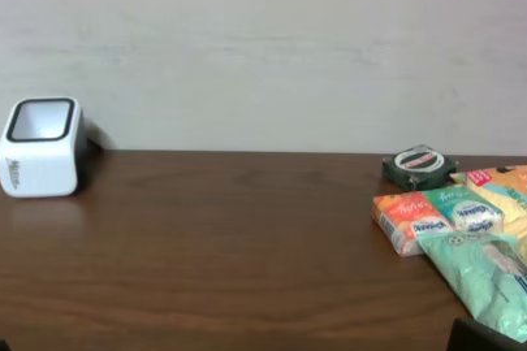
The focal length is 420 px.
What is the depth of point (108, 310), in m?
0.343
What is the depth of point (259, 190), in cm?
51.6
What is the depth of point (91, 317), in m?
0.336
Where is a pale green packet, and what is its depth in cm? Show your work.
Pixel: (497, 284)
Opposite edges: (468, 311), (523, 260)
Size in the image = √((523 - 468)² + (311 - 260)²) = 75 px
Actual size ≈ 5.9 cm
Distance = focal length · actual size / size in the image = 420 · 5.9 / 75 = 33.0 cm
